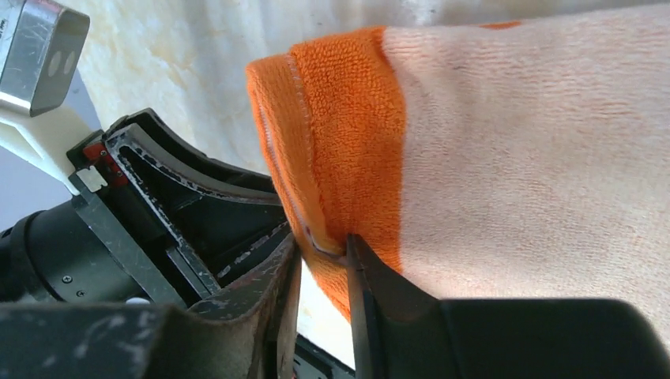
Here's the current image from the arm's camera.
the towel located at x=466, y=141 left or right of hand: right
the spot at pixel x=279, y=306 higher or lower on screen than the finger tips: lower
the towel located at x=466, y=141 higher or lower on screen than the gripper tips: higher
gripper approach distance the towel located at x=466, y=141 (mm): 20
